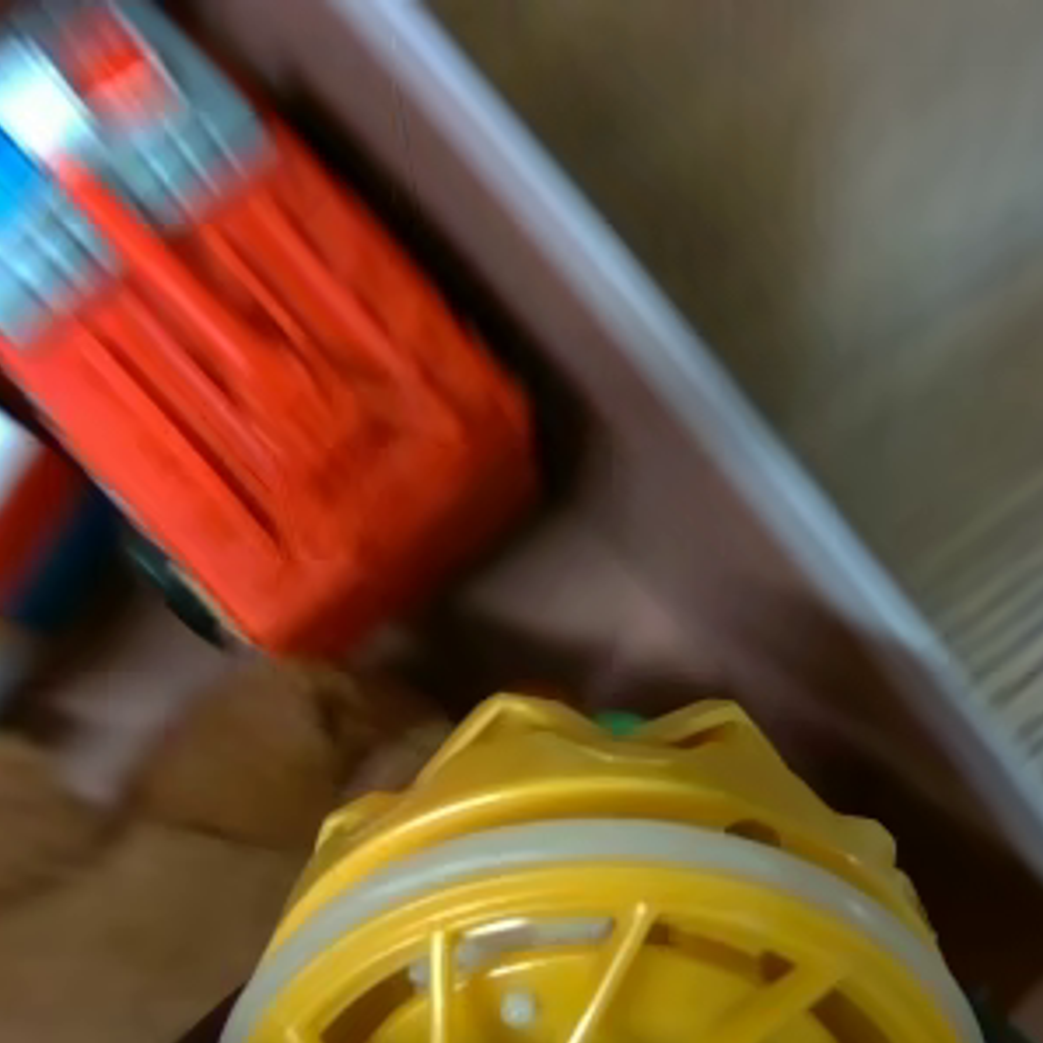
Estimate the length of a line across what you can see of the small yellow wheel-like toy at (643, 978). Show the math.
Actual span: about 4.5 cm
Edges: (257, 978), (950, 978)
Apparent span = 950 - 257 = 693 px
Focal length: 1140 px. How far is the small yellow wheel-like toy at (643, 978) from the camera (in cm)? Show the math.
Depth = focal length * actual span / apparent span = 1140 * 4.5 / 693 = 7.4 cm
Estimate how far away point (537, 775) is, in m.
0.075
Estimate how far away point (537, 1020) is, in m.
0.071
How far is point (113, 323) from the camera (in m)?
0.134
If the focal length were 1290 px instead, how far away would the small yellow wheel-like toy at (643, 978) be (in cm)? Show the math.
Depth = focal length * actual span / apparent span = 1290 * 4.5 / 693 = 8.4 cm
